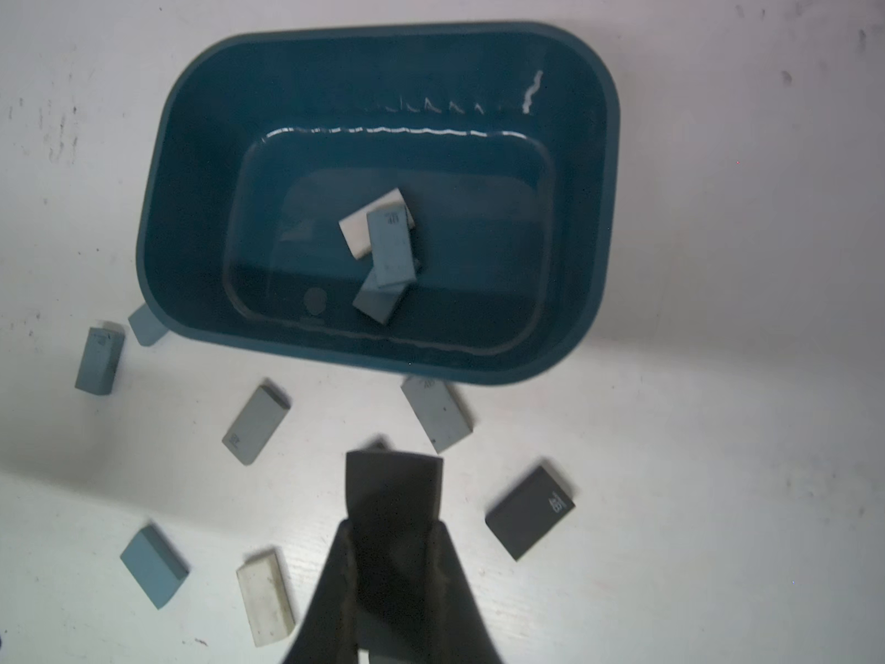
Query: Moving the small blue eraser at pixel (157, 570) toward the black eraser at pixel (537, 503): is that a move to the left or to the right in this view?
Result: right
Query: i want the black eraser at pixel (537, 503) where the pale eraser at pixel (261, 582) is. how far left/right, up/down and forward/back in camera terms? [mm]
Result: left by 165 mm; down by 59 mm; forward by 29 mm
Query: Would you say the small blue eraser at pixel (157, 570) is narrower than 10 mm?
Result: no
